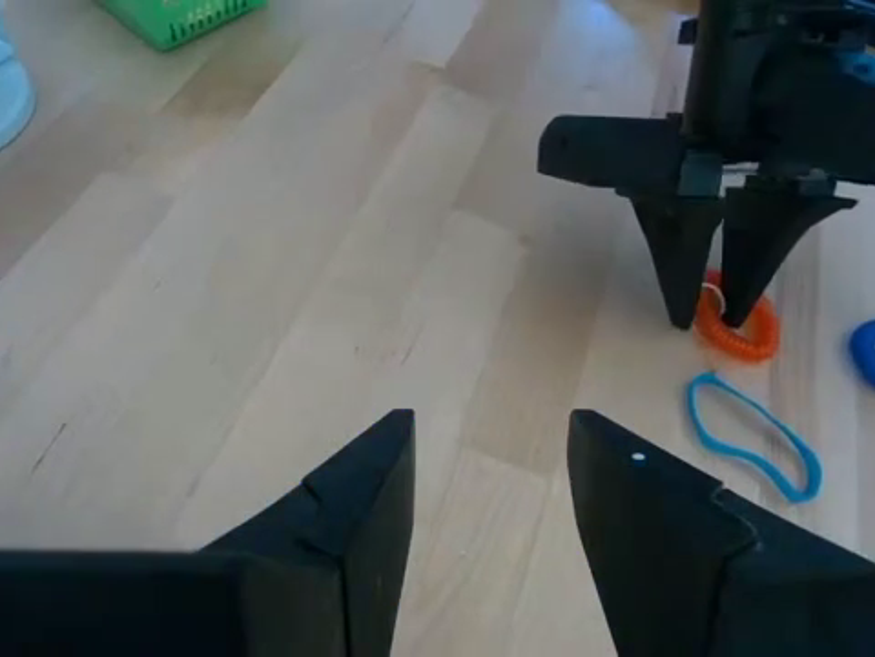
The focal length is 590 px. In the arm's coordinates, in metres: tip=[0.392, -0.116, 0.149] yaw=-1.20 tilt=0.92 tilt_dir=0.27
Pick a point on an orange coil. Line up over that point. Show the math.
Orange coil: pixel (751, 347)
Spot straight below the gripper: (410, 584)
Error right in the image ≈ 0.173 m
Error up in the image ≈ 0.115 m
Image right, in the arm's axes = (cos(yaw), sin(yaw)) = (cos(-1.20), sin(-1.20)) = (0.362, -0.932)
Image up, in the arm's axes = (-sin(yaw), cos(yaw)) = (0.932, 0.362)
Move = error right * image right + error up * image up = 0.173 * (0.362, -0.932) + 0.115 * (0.932, 0.362) = (0.170, -0.120) m
Target = tip + move = (0.392, -0.116) + (0.170, -0.120) = (0.562, -0.236) m
Distance to move = sqrt(0.170^2 + (-0.120)^2) = 0.208 m
Already lined up (within 0.02 m)? 0.208 >= 0.02, so no
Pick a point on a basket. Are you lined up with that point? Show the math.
Basket: pixel (172, 30)
Spot straight below the gripper: (410, 584)
Error right in the image ≈ -0.161 m
Error up in the image ≈ 0.317 m
Image right, in the arm's axes = (cos(yaw), sin(yaw)) = (cos(-1.20), sin(-1.20)) = (0.362, -0.932)
Image up, in the arm's axes = (-sin(yaw), cos(yaw)) = (0.932, 0.362)
Move = error right * image right + error up * image up = -0.161 * (0.362, -0.932) + 0.317 * (0.932, 0.362) = (0.237, 0.265) m
Target = tip + move = (0.392, -0.116) + (0.237, 0.265) = (0.629, 0.149) m
Distance to move = sqrt(0.237^2 + 0.265^2) = 0.356 m
Lined up (within 0.02 m)? 0.356 >= 0.02, so no
